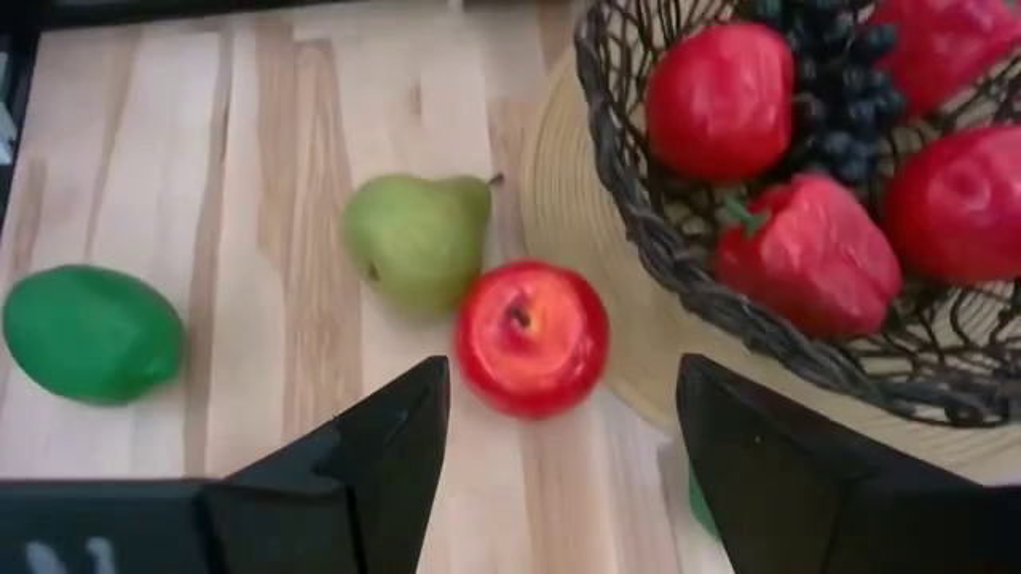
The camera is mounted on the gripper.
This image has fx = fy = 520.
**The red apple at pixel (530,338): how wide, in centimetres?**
Roughly 7.2 cm.

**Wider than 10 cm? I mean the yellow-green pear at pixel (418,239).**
No.

